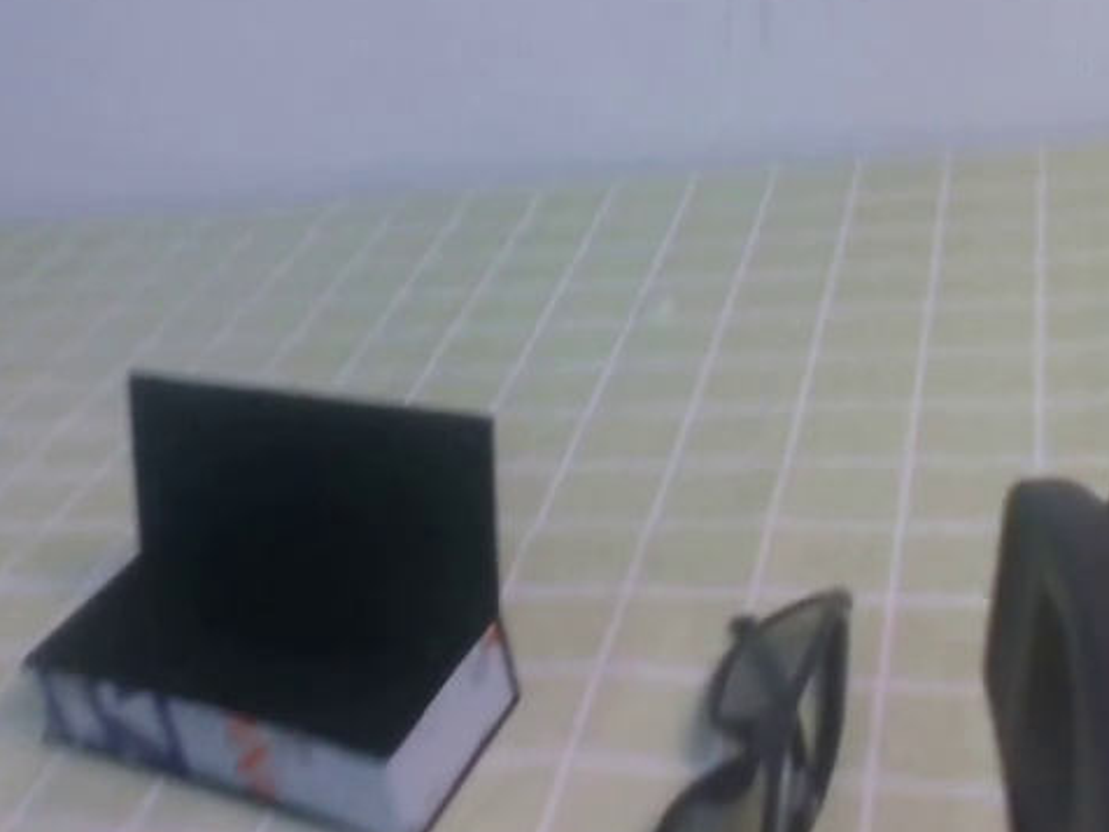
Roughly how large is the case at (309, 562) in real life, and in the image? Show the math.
Physical span: about 13.9 cm
Opposite edges: (234, 793), (363, 401)
Span in the image = sqrt((363 - 234)^2 + (793 - 401)^2) = 413 px
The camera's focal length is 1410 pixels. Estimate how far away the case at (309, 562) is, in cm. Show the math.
Depth = focal length * physical span / span in the image = 1410 * 13.9 / 413 = 47.5 cm
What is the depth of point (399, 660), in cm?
46.8
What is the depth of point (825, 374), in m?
0.638
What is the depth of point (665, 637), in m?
0.511
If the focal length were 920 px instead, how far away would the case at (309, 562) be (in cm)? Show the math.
Depth = focal length * physical span / span in the image = 920 * 13.9 / 413 = 31.0 cm
